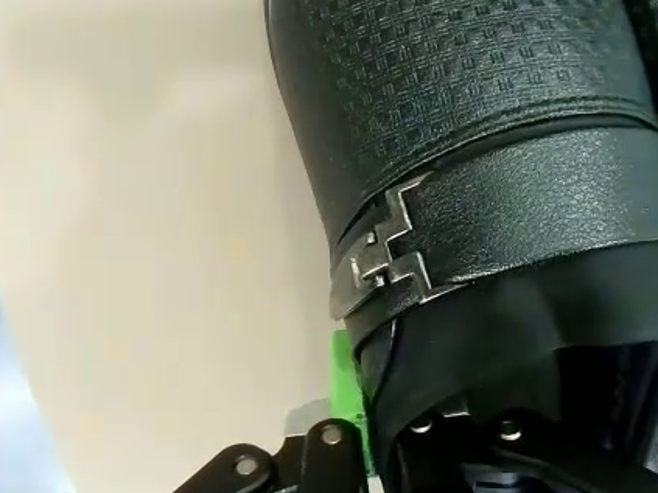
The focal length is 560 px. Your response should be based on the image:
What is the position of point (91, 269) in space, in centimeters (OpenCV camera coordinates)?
(-7.9, 0.8, 17.8)

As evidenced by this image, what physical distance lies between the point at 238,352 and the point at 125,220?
63 millimetres

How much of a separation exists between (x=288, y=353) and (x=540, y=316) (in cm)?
12.1

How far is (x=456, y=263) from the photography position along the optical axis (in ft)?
0.334

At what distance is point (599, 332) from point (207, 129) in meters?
0.124

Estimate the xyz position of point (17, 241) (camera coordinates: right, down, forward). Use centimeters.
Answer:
(-10.3, -0.1, 16.9)

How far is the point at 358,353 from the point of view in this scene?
0.121 meters

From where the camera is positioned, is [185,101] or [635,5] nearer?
[635,5]

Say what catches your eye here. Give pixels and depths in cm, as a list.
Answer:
- buckled shoe (481, 73): 10.3 cm

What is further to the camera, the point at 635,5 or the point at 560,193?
the point at 635,5

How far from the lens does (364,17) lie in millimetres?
113

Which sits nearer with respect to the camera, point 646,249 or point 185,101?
point 646,249

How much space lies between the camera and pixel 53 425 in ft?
0.655

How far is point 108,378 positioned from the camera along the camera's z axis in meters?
0.195

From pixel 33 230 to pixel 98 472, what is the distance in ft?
0.361

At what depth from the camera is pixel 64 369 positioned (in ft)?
0.624

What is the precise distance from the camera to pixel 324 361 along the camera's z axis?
0.208 metres

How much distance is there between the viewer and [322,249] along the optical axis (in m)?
0.190
